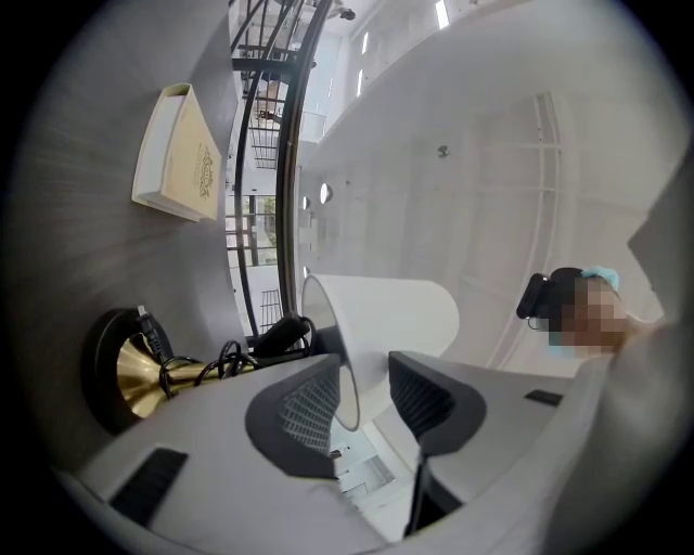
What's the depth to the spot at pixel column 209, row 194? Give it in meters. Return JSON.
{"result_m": 0.23}
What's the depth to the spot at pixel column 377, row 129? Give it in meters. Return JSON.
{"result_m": 2.48}
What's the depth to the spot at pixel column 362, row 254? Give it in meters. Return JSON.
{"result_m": 4.46}
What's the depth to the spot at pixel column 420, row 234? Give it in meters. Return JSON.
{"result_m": 2.94}
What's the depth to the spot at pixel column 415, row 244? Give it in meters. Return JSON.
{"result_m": 3.07}
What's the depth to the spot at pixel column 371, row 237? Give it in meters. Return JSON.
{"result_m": 4.12}
